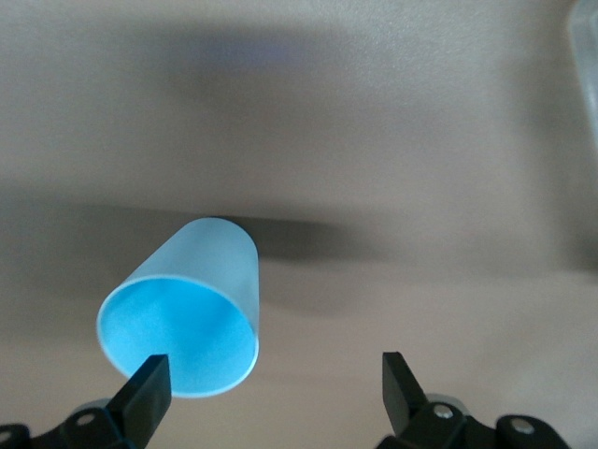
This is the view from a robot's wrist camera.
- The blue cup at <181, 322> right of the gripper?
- no
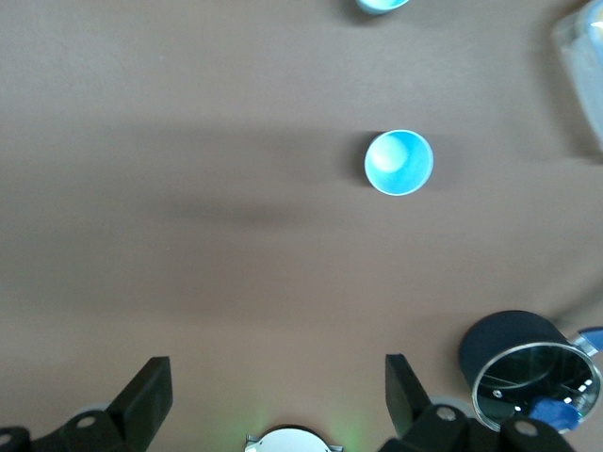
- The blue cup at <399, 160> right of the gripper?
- yes
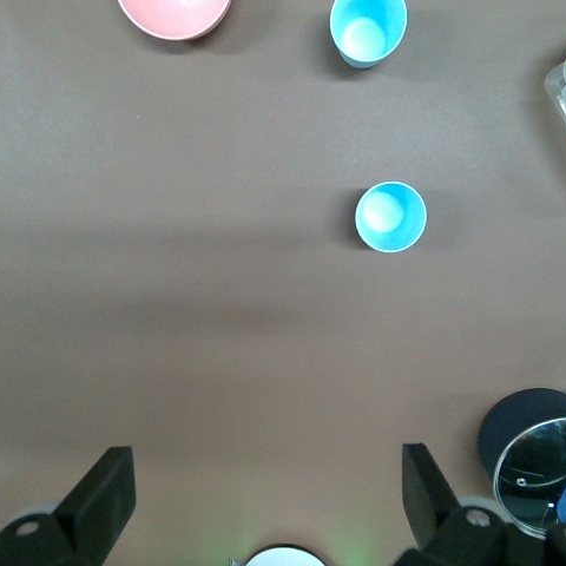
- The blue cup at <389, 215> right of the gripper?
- yes
